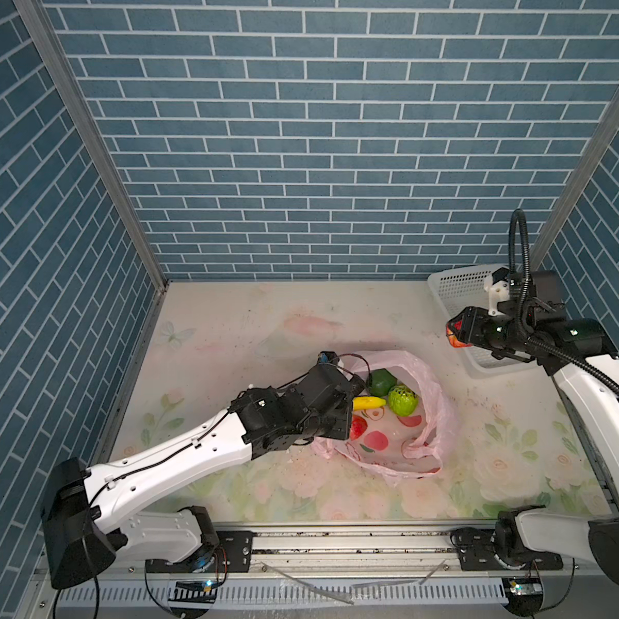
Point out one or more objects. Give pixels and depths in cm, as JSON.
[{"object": "aluminium base rail", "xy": [358, 550], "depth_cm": 76.9}]
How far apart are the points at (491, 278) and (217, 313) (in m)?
0.792
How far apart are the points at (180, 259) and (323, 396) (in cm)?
87.1
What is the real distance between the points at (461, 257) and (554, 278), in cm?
67.9
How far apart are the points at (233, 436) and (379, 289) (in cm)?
84.4
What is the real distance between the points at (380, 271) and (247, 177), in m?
0.511
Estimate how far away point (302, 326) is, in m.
1.131
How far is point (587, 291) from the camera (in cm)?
97.9
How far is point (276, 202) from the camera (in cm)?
105.2
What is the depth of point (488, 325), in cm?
66.6
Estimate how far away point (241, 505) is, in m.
0.814
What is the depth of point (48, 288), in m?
0.770
